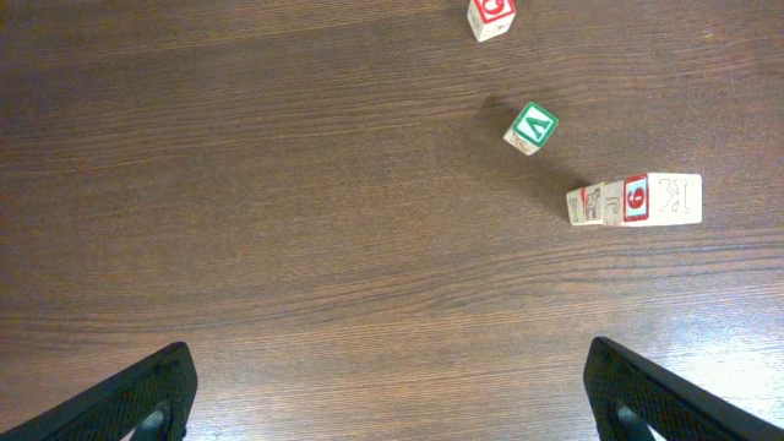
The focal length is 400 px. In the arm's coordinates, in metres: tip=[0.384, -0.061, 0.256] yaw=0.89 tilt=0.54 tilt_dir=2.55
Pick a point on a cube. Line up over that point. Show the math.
Cube: pixel (483, 20)
Spot straight below the gripper: (407, 283)
Offset right in the picture: about 0.064 m
Offset up in the picture: about 0.227 m
Picture right, in the arm's axes = (cos(yaw), sin(yaw)) = (cos(0.89), sin(0.89)) = (0.629, 0.777)
Picture up, in the arm's axes = (-sin(yaw), cos(yaw)) = (-0.777, 0.629)
Move = offset right * picture right + offset up * picture up = 0.064 * (0.629, 0.777) + 0.227 * (-0.777, 0.629) = (-0.136, 0.193) m
Goal = tip + move = (0.384, -0.061) + (-0.136, 0.193) = (0.248, 0.132) m
Length of the move = sqrt((-0.136)^2 + 0.193^2) = 0.236 m
Lined up before the move (within 0.02 m)? 0.236 >= 0.02, so no
